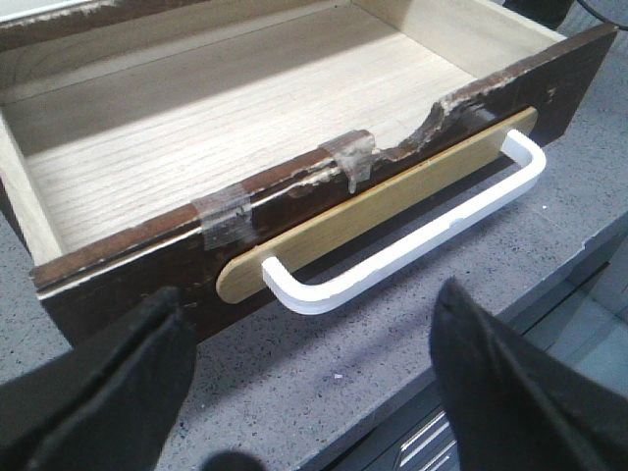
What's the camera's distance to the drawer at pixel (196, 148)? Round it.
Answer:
about 0.30 m
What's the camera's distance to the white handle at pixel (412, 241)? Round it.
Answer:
about 0.21 m
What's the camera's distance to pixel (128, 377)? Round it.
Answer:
about 0.08 m
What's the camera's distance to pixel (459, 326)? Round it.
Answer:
about 0.10 m
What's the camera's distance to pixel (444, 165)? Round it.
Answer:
about 0.24 m
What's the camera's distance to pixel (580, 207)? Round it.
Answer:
about 0.43 m
